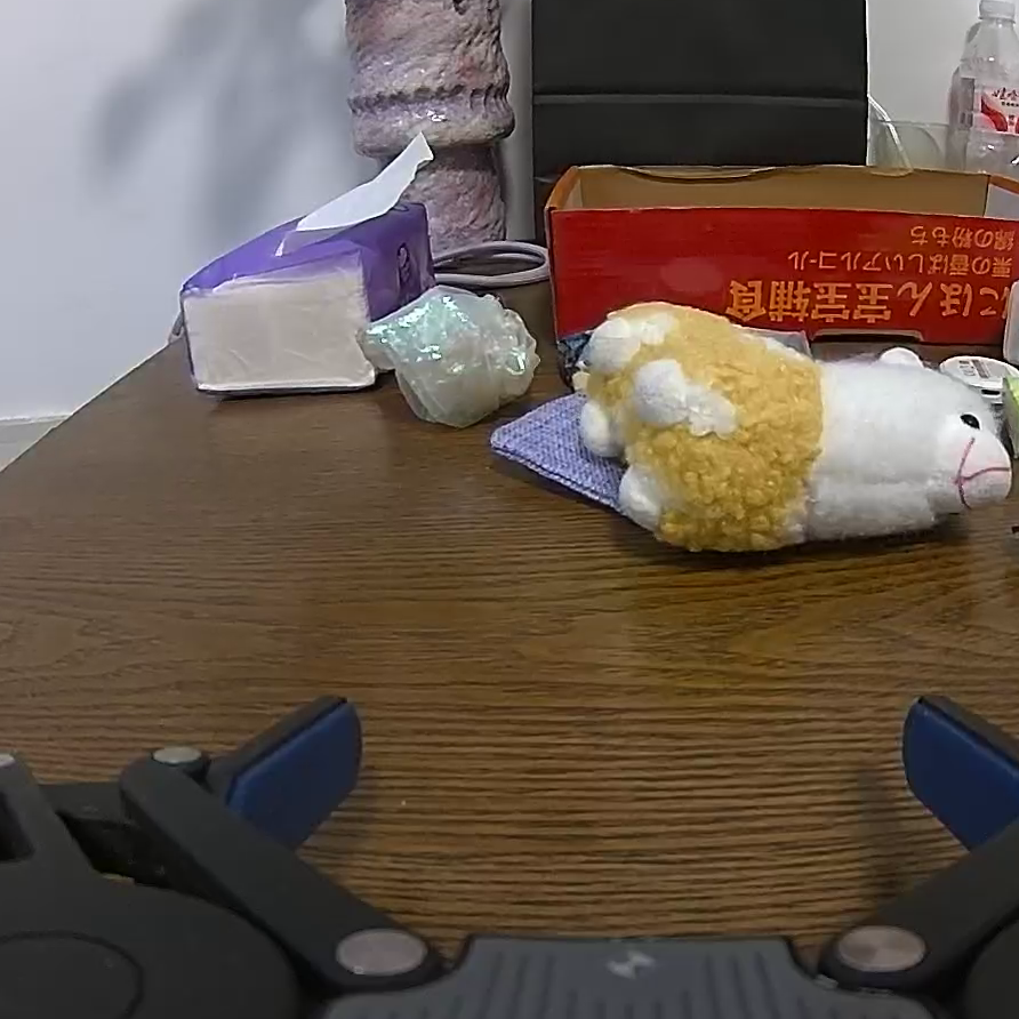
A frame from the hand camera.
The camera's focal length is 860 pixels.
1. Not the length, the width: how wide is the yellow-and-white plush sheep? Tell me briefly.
Best guess: 5.3 centimetres.
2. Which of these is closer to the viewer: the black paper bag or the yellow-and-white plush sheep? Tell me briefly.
the yellow-and-white plush sheep
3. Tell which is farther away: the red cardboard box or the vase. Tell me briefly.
That would be the vase.
